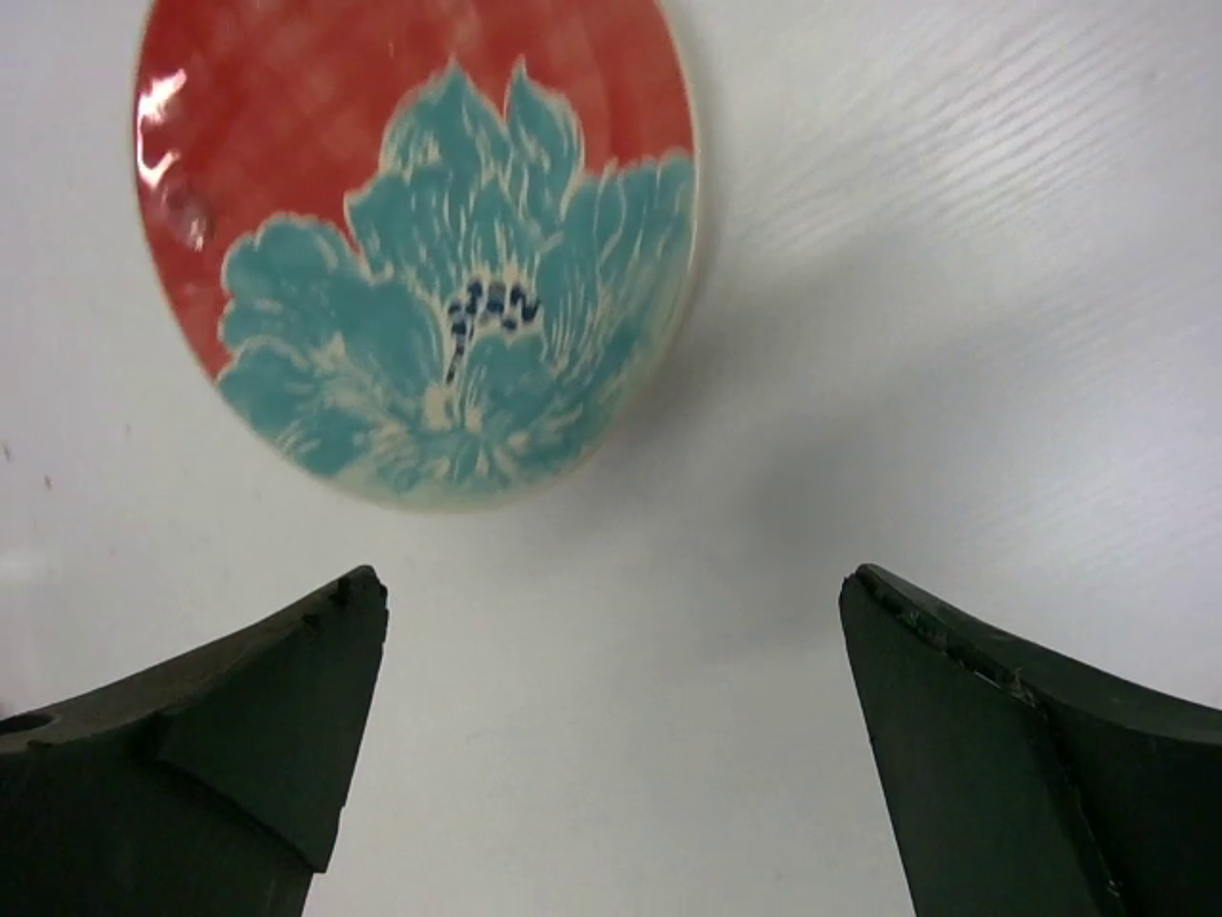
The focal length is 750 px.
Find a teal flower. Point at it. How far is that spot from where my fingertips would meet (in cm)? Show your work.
Where the fingertips would meet: pixel (610, 581), depth ~ 14.9 cm
Teal flower: pixel (443, 362), depth ~ 26.6 cm
Ahead = object depth - fingertip depth = 26.6 - 14.9 = 11.7 cm
Right of the fingertips ~ -6.0 cm
Down from the fingertips ~ -5.9 cm
Total distance = sqrt(ahead**2 + right**2 + down**2) = sqrt(11.7**2 + (-6.0)**2 + (-5.9)**2) = 14.4 cm
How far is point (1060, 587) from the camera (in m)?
0.25
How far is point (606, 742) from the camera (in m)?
0.32
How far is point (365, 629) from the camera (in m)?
0.14
